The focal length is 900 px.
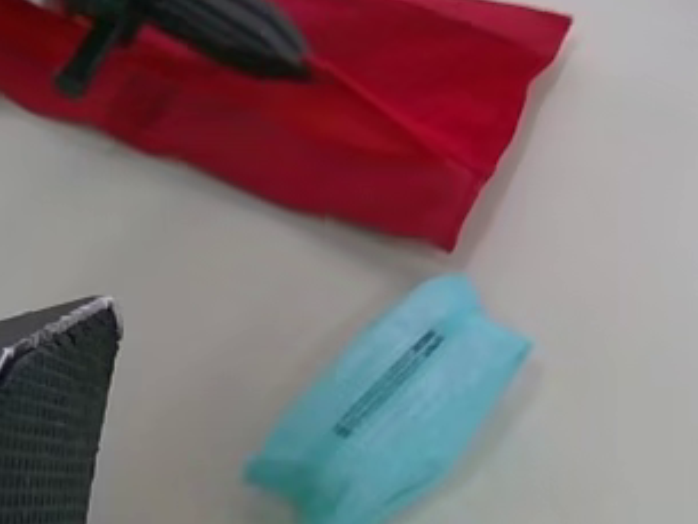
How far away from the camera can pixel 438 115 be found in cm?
39.2

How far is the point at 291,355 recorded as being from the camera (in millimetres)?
308

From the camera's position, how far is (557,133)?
400 millimetres

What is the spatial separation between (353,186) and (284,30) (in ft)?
0.26

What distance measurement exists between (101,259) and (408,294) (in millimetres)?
115

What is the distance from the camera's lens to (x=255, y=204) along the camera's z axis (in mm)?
358

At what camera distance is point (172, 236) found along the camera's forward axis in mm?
342

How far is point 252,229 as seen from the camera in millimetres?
348

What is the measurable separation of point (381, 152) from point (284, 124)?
4.2 cm

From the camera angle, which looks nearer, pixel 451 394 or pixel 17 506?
pixel 17 506

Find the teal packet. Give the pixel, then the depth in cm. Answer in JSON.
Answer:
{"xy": [394, 403], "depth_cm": 28.0}

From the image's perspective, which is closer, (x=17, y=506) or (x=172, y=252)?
(x=17, y=506)

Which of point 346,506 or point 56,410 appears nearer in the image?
point 56,410

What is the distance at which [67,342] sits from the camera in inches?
3.40

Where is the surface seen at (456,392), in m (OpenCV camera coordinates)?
(0.035, 0.042, 0.287)

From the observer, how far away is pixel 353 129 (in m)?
0.37

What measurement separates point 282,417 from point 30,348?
0.714ft

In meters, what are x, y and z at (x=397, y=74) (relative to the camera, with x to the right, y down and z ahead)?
(0.022, -0.085, 0.406)
